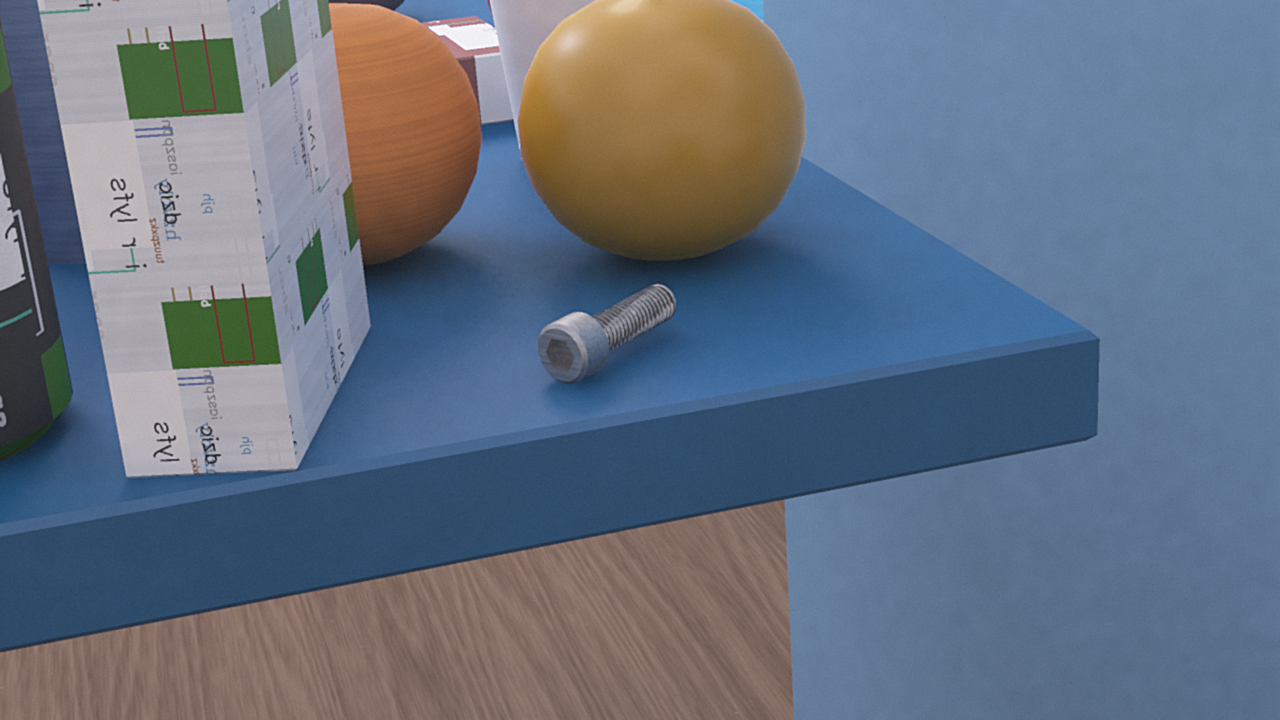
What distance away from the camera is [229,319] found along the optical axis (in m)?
0.384

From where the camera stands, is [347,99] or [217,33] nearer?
[217,33]

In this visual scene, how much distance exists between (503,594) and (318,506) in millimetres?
1253

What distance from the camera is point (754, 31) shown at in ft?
1.620

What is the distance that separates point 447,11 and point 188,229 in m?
0.587

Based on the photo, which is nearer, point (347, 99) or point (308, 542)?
point (308, 542)

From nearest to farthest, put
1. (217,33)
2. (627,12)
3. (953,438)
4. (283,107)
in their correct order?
(217,33)
(283,107)
(953,438)
(627,12)

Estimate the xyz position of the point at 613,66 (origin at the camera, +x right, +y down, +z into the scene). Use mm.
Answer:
(-7, -78, 479)

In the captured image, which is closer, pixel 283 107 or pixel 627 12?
pixel 283 107

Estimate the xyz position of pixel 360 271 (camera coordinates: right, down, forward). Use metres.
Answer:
(-0.073, -0.023, 0.472)

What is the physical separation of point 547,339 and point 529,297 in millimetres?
67

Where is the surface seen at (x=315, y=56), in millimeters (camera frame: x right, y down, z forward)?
(-78, -73, 434)

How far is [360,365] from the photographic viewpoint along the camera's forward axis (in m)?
0.457

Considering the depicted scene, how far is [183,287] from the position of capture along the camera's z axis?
15.05 inches

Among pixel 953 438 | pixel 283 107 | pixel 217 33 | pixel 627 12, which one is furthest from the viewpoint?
pixel 627 12

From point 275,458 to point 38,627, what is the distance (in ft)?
0.204

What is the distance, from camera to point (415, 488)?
40.5cm

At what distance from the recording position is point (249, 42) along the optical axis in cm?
37.5

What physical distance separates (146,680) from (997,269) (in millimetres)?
927

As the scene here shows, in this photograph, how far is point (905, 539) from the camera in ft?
3.577

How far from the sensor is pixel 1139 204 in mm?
769

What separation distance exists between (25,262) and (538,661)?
1.150 m

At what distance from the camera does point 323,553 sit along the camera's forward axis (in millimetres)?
403
